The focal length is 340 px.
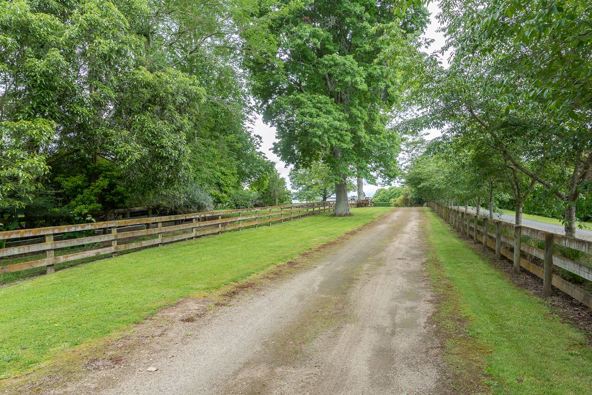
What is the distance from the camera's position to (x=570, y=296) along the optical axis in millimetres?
5421

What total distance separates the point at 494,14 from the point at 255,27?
1518 cm

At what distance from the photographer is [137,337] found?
3976mm

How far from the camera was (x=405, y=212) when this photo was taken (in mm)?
33276

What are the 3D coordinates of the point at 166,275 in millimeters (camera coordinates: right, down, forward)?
(-2699, 1639, 6854)

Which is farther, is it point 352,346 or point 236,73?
point 236,73

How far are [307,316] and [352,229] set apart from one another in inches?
458

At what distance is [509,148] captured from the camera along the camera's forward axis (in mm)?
8288

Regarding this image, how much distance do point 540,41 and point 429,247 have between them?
761 centimetres

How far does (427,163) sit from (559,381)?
922 inches

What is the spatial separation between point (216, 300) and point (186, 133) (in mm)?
7649

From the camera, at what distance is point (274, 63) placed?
19112mm

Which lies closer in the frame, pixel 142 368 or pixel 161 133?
pixel 142 368

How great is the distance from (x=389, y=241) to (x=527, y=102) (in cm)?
844

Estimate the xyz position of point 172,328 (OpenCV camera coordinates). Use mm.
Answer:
(-1612, 1722, 4267)

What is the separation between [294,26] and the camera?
67.2 feet

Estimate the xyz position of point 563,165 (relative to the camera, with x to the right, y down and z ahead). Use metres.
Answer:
(5.99, -0.69, 7.74)

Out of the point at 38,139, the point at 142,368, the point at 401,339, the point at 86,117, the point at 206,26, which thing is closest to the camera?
the point at 142,368

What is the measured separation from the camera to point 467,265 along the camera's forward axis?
8.32m

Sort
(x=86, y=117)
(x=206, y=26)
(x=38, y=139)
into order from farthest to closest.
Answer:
(x=206, y=26)
(x=86, y=117)
(x=38, y=139)

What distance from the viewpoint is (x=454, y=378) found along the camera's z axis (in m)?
3.13

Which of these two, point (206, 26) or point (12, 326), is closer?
point (12, 326)

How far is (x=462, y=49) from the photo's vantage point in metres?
5.83
